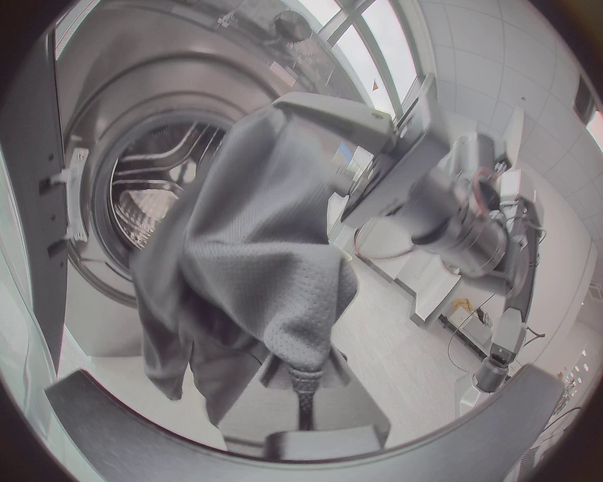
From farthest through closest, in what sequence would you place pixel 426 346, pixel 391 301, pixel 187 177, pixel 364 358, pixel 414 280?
pixel 414 280
pixel 391 301
pixel 426 346
pixel 364 358
pixel 187 177

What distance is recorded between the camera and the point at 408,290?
7.022ft

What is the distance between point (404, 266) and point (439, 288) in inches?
36.38

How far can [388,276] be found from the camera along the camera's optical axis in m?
2.11

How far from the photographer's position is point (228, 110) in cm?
17.8

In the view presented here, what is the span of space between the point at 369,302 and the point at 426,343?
707mm

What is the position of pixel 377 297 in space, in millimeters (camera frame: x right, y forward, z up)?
(798, 1550, -590)

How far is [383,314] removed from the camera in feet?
4.20

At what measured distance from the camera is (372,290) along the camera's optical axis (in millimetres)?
1627

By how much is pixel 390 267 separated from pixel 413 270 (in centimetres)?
41.9

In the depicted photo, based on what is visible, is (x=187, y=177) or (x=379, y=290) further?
(x=379, y=290)

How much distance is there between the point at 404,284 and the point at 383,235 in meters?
0.85

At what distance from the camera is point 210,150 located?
40.5 centimetres

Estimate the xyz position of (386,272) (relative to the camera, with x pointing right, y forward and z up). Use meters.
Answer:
(1.212, 2.130, -0.452)

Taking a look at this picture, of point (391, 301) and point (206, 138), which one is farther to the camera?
point (391, 301)

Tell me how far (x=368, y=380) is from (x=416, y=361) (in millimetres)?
587

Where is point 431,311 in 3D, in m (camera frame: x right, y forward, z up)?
(1.318, 1.287, -0.718)

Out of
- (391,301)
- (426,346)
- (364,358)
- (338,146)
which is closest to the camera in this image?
(338,146)

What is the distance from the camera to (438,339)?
1.31m

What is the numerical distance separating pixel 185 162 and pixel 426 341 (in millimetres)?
2085

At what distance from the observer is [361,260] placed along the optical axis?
2.43 m

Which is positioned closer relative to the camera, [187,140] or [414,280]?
[187,140]

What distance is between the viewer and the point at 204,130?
0.37 metres
